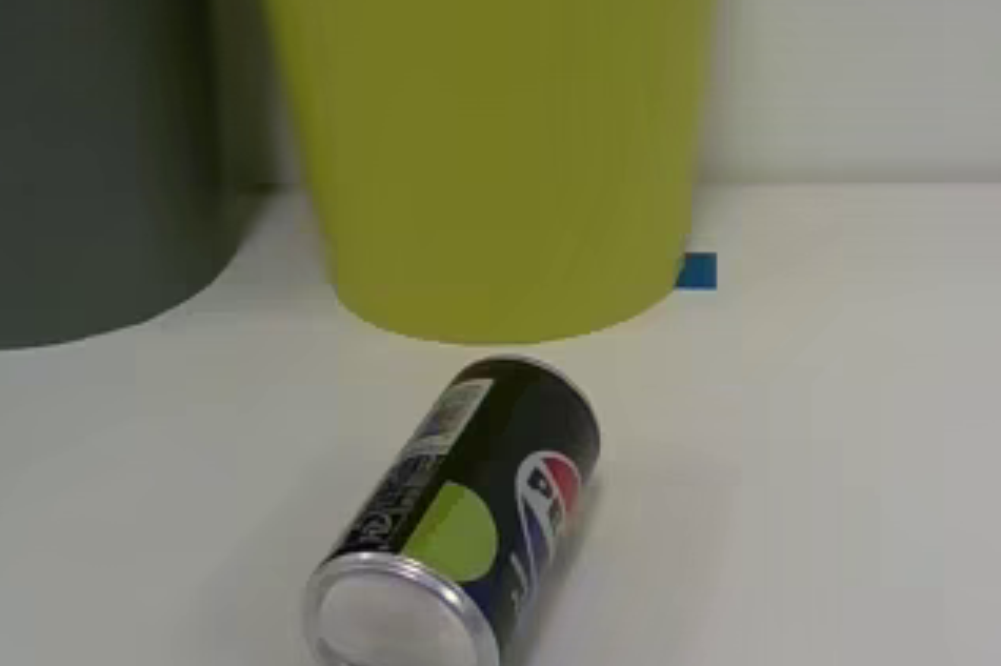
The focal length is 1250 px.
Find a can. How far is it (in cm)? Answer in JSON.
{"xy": [434, 585], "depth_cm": 29.5}
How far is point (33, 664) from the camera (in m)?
0.347
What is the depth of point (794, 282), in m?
0.535
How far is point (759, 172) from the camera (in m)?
0.633
